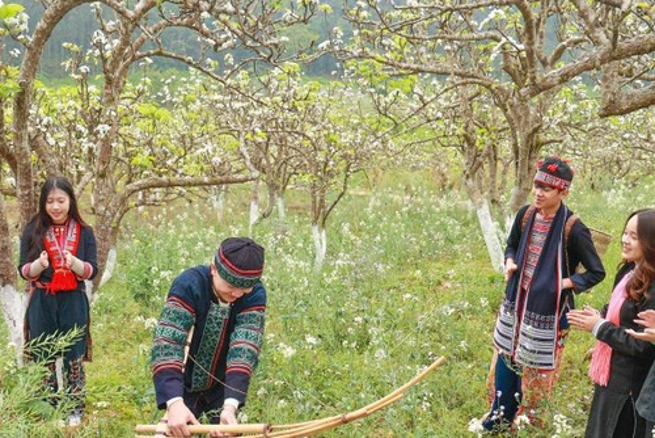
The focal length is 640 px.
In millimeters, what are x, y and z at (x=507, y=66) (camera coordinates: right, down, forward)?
(1900, -1609, 6959)

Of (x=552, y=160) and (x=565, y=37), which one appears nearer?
(x=552, y=160)

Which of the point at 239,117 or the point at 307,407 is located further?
the point at 239,117

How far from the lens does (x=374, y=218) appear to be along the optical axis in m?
16.8

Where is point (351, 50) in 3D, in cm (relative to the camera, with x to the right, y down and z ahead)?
(23, -160, 619)

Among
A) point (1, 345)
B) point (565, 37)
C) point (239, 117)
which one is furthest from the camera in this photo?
point (239, 117)

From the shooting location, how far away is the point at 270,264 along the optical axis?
34.3 feet

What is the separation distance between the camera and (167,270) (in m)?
9.29

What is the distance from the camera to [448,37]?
4.75 m

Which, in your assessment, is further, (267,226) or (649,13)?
(267,226)

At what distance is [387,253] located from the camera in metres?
12.0

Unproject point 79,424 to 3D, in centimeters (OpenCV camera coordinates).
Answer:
(-205, 169, 509)

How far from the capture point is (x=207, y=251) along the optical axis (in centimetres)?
1185

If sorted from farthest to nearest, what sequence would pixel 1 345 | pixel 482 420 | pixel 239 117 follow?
pixel 239 117 → pixel 1 345 → pixel 482 420

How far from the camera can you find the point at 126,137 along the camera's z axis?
26.3ft

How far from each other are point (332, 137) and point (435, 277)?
3.11 meters

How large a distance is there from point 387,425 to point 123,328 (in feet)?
14.9

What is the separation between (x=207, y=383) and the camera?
375cm

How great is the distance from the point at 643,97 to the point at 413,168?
21.7 m

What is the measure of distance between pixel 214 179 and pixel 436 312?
3.29 m

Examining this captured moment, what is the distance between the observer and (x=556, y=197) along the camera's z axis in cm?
479

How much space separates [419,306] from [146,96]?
484 centimetres

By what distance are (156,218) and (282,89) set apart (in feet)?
28.2
